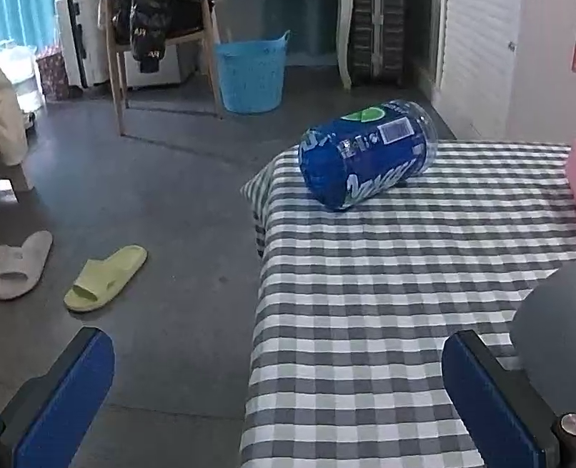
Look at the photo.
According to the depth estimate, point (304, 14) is 2.3 meters from the camera.
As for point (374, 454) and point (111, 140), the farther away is point (111, 140).
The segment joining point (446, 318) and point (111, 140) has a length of 1.8 meters.
